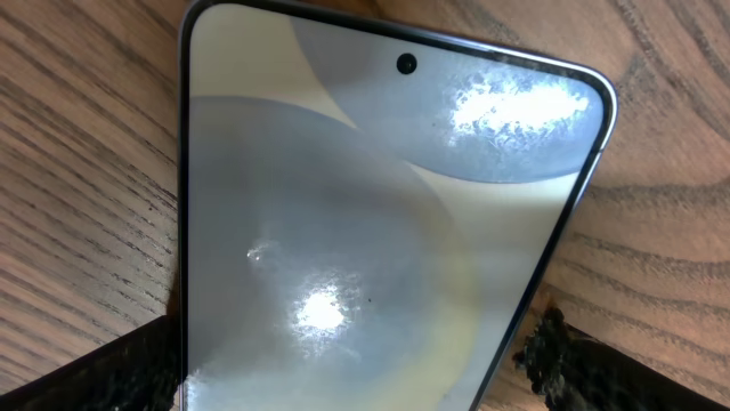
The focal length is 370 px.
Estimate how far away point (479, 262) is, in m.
0.09
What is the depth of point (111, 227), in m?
0.09
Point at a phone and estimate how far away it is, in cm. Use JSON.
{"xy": [391, 143], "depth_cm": 7.4}
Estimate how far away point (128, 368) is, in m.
0.07
